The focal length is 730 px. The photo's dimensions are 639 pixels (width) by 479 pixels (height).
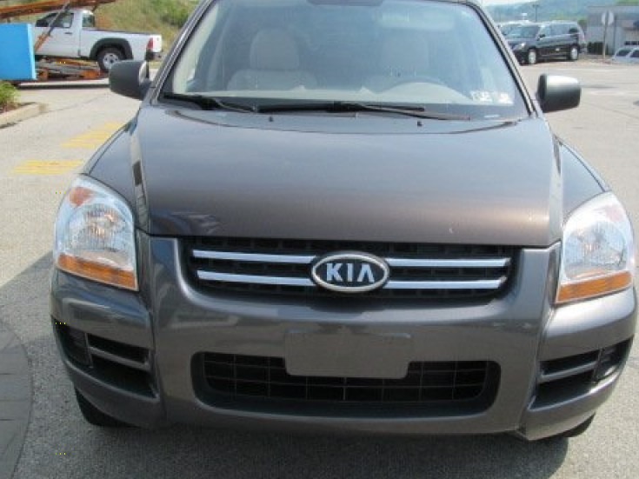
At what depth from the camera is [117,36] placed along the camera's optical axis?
18775mm

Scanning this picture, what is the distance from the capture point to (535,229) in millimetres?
2200

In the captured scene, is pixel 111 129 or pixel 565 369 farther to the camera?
pixel 111 129

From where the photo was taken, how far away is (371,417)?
2.19 meters

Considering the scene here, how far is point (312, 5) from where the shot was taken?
3711 millimetres

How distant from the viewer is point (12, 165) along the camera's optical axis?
314 inches

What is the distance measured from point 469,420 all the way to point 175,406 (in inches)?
35.0

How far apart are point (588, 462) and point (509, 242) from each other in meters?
1.16

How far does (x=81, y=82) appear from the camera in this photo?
19594mm

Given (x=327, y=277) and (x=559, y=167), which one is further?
(x=559, y=167)

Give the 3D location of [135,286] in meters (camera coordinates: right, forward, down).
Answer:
(-0.56, 2.23, 0.14)

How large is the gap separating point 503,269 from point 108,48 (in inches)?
724

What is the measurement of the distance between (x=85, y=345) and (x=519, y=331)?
135 centimetres

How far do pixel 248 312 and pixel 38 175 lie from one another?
241 inches

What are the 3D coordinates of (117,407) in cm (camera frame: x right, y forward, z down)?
(-64, 234, 53)

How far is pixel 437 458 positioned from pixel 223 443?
825 mm

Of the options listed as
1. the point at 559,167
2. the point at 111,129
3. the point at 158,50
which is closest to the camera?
the point at 559,167

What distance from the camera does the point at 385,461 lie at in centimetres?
278

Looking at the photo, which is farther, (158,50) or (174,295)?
(158,50)

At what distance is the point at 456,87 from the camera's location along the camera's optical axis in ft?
10.9

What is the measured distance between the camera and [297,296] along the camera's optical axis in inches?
84.7

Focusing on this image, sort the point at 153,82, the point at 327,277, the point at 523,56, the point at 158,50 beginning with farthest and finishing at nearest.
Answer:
the point at 523,56 > the point at 158,50 > the point at 153,82 > the point at 327,277

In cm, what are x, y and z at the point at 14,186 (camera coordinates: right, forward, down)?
(-292, 704, -51)
